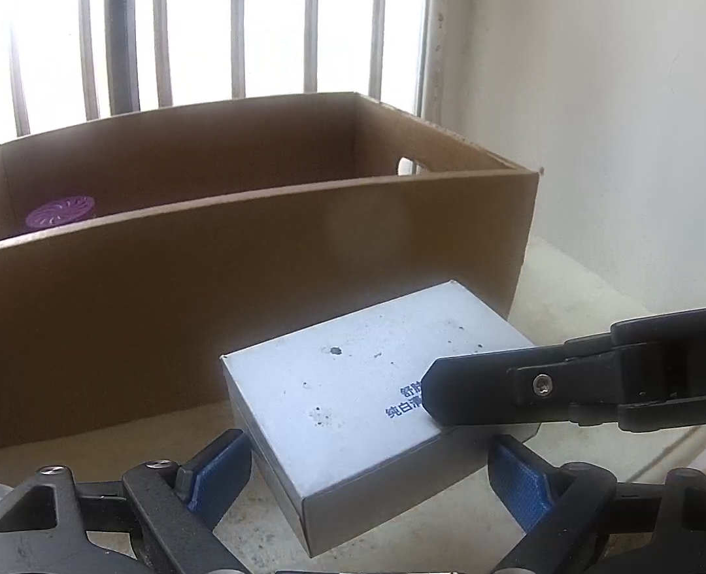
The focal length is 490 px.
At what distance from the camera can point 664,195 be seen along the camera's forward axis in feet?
1.832

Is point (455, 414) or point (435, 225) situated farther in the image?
point (435, 225)

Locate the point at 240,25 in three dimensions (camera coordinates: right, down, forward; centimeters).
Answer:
(-17.5, -40.1, 65.7)

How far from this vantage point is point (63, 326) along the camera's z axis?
212 mm

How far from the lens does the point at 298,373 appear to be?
0.441ft

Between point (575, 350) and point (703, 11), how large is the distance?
2.021 feet

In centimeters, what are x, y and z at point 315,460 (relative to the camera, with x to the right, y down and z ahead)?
(-0.9, 4.2, 11.2)

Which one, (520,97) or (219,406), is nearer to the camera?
(219,406)

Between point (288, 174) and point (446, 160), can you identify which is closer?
point (446, 160)

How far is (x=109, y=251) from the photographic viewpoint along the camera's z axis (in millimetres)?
205

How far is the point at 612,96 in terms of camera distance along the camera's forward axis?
0.593 meters

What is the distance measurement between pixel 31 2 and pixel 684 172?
97.9 cm

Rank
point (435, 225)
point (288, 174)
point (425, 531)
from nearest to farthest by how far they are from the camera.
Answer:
point (425, 531), point (435, 225), point (288, 174)

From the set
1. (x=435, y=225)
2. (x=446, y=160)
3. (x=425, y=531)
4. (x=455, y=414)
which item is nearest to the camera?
(x=455, y=414)

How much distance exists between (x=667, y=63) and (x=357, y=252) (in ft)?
1.788

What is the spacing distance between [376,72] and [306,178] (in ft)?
1.277

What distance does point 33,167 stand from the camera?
389 millimetres

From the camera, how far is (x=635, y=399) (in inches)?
3.13

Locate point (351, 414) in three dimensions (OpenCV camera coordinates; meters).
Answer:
(-0.001, 0.033, 0.124)

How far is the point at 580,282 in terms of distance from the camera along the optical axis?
0.392 meters

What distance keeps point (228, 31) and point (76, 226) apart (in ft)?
1.993

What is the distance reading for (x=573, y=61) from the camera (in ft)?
2.092

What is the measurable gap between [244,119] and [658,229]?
0.549m
